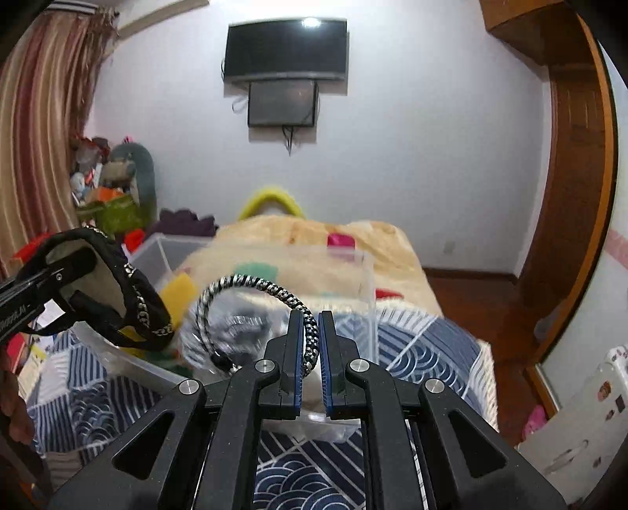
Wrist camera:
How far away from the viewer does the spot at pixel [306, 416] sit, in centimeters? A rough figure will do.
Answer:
11 cm
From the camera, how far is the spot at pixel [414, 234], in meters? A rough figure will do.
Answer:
1.57 m
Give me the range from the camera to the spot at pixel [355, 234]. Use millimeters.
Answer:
762 mm
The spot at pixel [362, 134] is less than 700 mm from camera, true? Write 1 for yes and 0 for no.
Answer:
0
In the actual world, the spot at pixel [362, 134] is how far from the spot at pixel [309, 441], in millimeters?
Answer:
1491 mm
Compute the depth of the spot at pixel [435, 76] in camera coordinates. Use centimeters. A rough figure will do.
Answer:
104 cm
